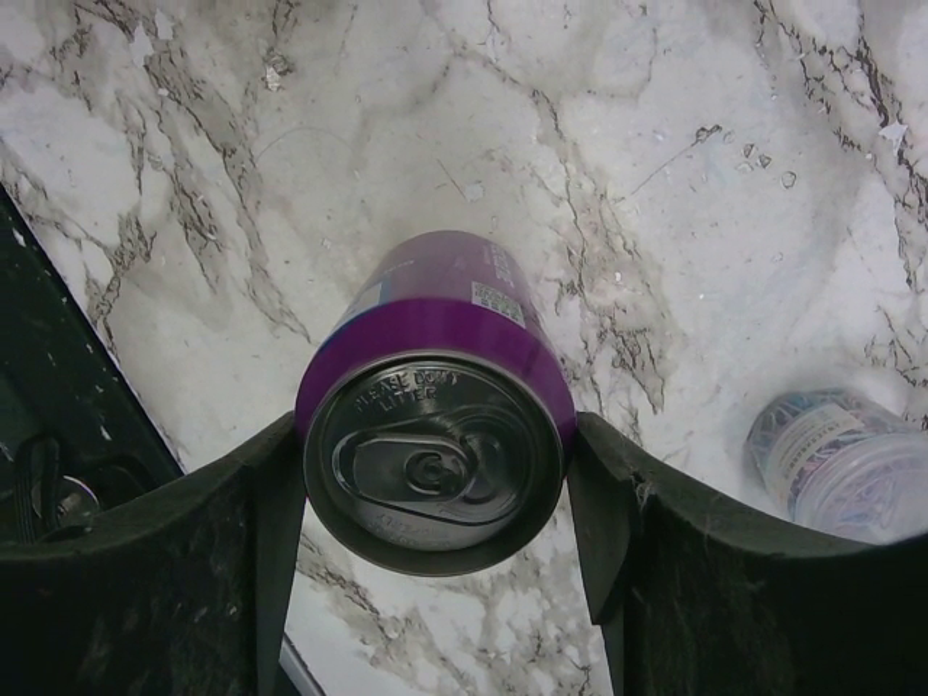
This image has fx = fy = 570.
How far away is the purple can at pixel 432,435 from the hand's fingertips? 3.2cm
